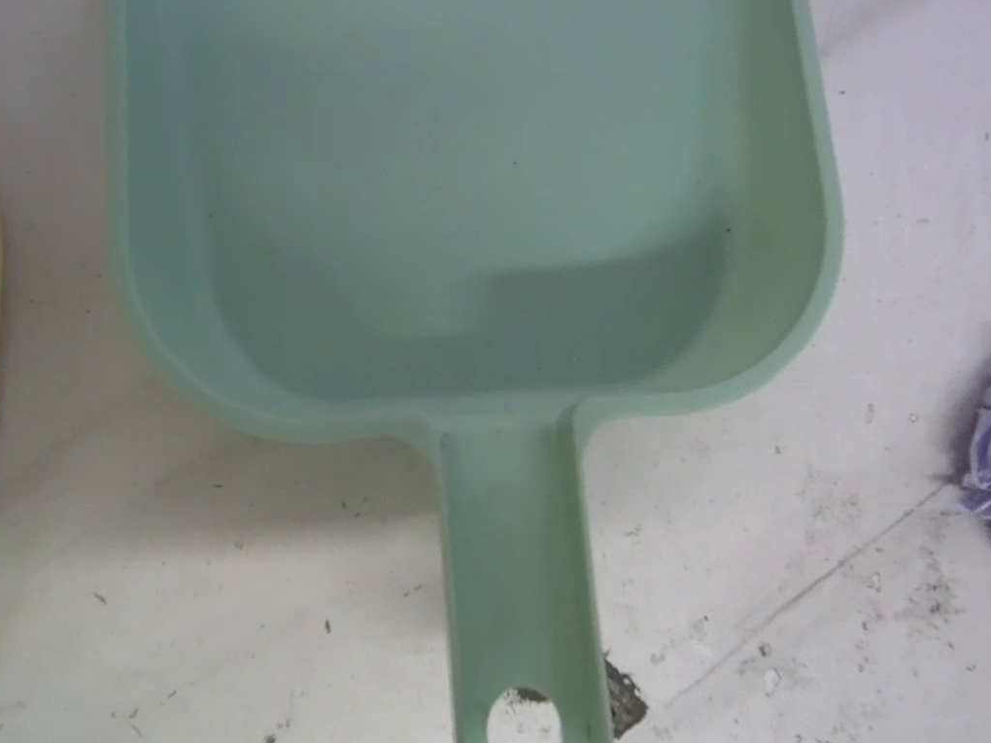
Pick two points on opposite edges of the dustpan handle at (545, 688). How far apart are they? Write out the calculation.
True size ≈ 2.5 cm
Endpoints: (453, 695), (604, 685)
Size in the image = √((604 − 453)² + (695 − 685)²) = 151 px
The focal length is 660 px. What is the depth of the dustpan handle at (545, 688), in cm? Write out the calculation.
Depth = focal length × true size / size in the image = 660 × 2.5 / 151 = 10.9 cm
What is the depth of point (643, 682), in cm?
15.3
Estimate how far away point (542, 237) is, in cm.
15.2
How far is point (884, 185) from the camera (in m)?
0.157
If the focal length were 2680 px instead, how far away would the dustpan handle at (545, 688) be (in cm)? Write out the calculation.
Depth = focal length × true size / size in the image = 2680 × 2.5 / 151 = 44.4 cm
